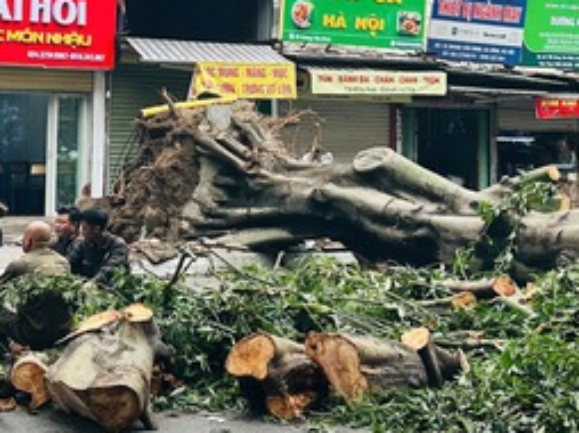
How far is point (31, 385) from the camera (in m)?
7.656
